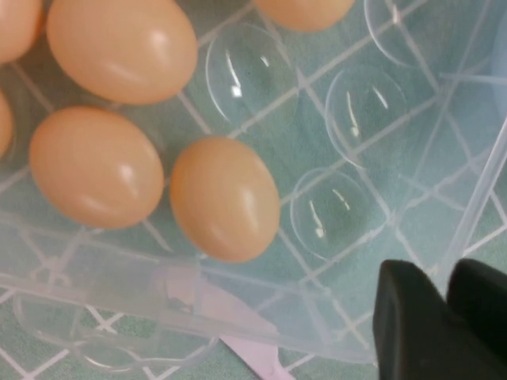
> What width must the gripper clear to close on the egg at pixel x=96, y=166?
51mm
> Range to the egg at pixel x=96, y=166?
174mm
